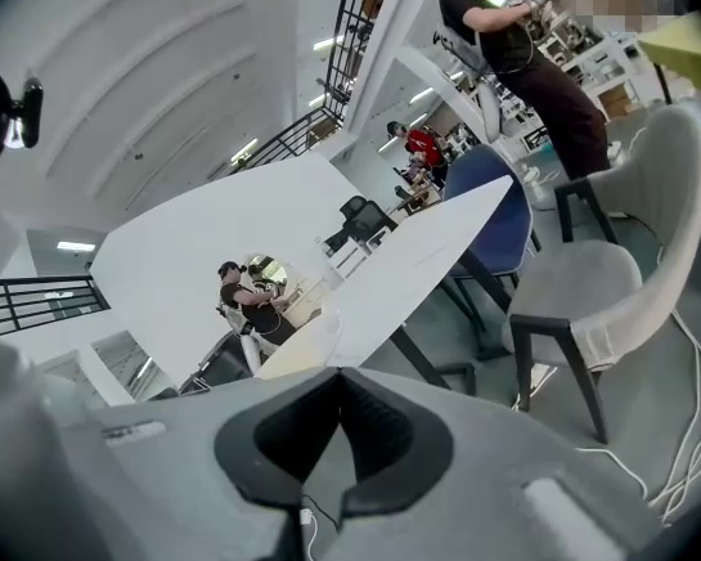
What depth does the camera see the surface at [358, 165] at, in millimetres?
5055 millimetres

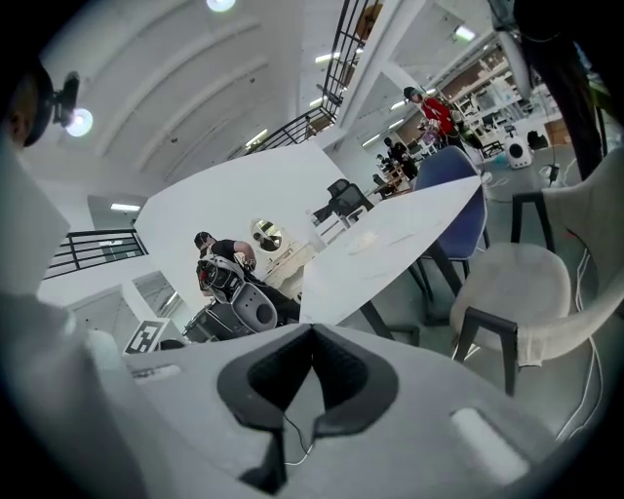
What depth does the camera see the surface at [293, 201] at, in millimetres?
2280 millimetres

